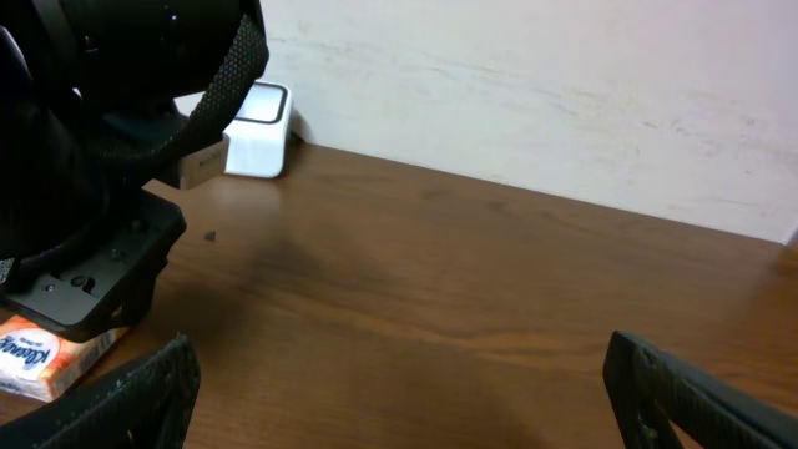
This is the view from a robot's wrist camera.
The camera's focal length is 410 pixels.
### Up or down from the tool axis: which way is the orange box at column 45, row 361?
down

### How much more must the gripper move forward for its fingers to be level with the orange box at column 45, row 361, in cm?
9.5

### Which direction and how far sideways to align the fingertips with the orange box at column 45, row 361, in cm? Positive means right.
-19.2

